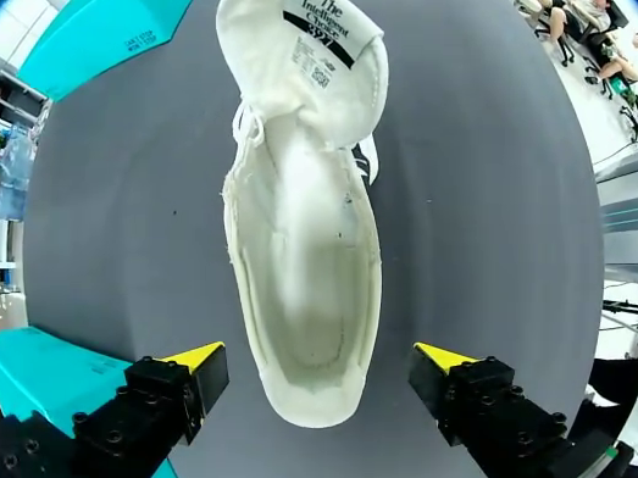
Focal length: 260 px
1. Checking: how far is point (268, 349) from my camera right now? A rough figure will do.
5 inches.
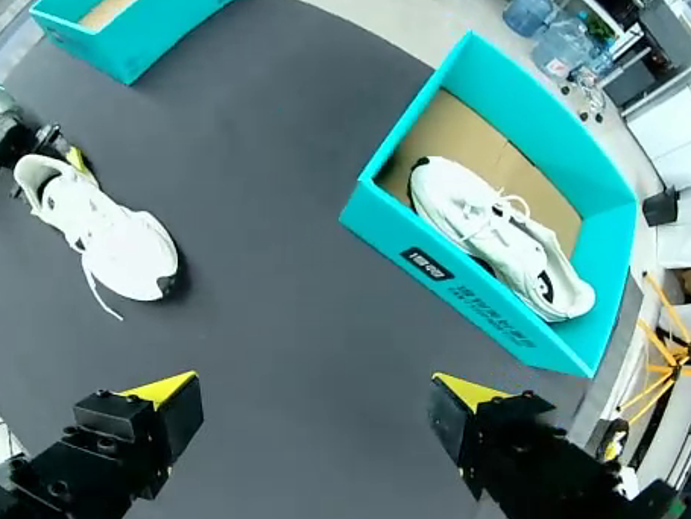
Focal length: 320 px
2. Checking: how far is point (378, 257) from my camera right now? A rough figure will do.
16 inches.
